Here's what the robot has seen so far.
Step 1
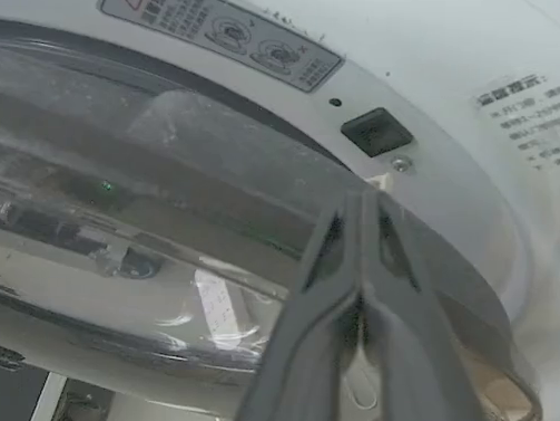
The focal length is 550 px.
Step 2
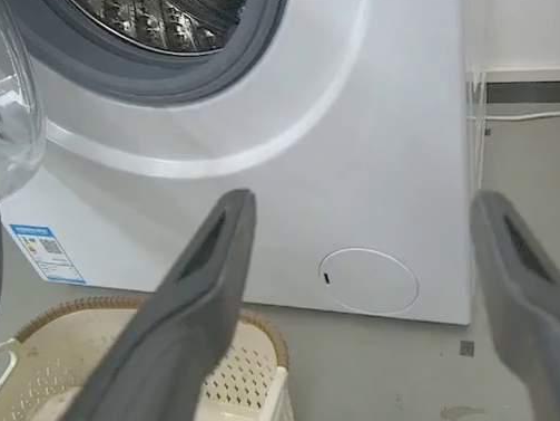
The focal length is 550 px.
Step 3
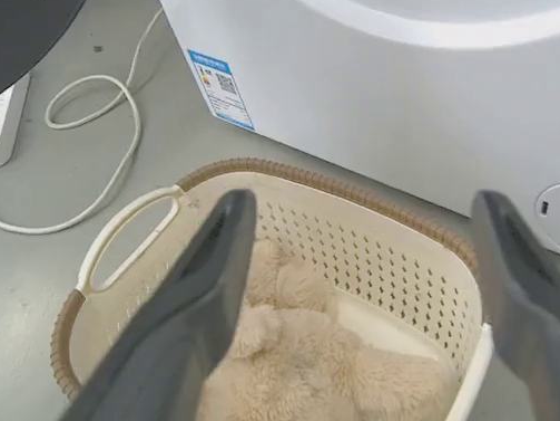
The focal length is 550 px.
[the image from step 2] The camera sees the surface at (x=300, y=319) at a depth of 0.715 m.
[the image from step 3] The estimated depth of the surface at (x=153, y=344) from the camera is 0.079 m.
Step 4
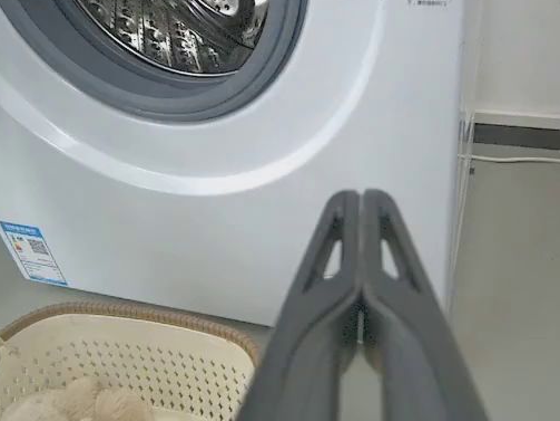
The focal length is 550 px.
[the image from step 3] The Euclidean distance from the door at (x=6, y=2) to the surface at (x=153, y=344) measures 0.458 m.
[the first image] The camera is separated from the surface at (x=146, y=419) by 1.169 m.
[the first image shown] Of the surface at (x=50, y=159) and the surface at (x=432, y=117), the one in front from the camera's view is the surface at (x=50, y=159).
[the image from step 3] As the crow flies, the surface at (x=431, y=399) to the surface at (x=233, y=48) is 0.397 m.
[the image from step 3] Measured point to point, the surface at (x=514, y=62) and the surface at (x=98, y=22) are 0.907 m apart.
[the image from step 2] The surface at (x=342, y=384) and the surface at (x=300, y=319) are 0.110 m apart.
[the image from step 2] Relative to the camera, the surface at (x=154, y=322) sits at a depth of 0.084 m.
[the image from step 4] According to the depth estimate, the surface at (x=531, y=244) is 0.809 m from the camera.
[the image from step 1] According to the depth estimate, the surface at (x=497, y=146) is 0.168 m from the camera.
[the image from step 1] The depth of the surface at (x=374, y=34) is 0.143 m.
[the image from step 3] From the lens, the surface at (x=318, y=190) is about 0.465 m away.
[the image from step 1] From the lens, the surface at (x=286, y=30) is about 0.148 m away.
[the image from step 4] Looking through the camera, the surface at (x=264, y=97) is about 0.520 m away.
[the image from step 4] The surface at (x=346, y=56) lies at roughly 0.459 m from the camera.
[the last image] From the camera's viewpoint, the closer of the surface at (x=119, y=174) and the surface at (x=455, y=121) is the surface at (x=455, y=121).
